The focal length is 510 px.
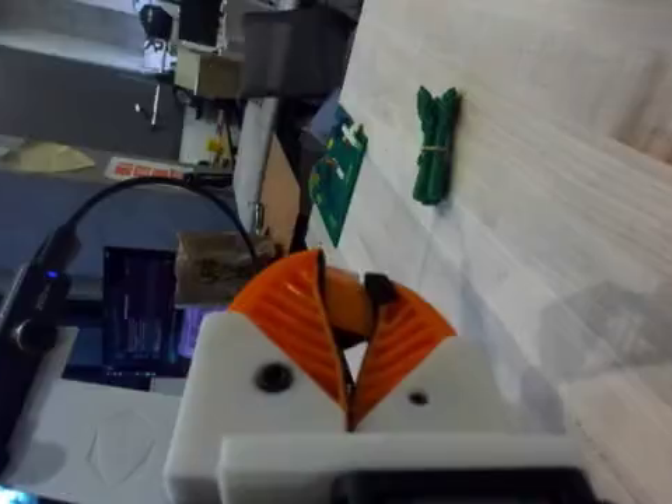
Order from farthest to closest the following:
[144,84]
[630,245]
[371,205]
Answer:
1. [144,84]
2. [371,205]
3. [630,245]

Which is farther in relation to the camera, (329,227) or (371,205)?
(329,227)

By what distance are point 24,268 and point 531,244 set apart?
0.305 m

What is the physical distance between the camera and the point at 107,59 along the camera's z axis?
5.705 metres

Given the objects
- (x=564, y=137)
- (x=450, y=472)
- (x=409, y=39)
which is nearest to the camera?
(x=450, y=472)

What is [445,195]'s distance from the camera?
0.439 meters

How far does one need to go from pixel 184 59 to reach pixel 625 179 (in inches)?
95.52

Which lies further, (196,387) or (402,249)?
(402,249)

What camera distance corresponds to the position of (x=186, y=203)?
124.09 inches

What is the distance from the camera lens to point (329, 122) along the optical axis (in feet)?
2.944

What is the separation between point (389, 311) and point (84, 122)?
5752mm

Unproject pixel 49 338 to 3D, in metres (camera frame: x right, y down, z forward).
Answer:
(-0.158, 0.047, 0.284)

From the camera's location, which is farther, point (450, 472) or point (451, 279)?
point (451, 279)

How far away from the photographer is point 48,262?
0.300 meters

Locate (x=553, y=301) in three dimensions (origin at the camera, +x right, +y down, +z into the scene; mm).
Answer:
(129, 29, 302)

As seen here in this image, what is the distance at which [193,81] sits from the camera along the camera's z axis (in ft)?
7.542

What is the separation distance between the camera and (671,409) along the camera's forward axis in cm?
22.6

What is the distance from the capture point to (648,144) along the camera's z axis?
25.1 cm

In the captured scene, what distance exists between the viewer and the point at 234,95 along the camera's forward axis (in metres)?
2.369

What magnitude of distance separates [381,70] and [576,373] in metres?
0.453

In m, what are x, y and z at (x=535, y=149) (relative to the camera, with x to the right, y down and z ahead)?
(0.130, -0.067, 0.332)

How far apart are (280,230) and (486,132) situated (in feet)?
3.855

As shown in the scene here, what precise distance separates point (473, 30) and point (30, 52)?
6137 millimetres
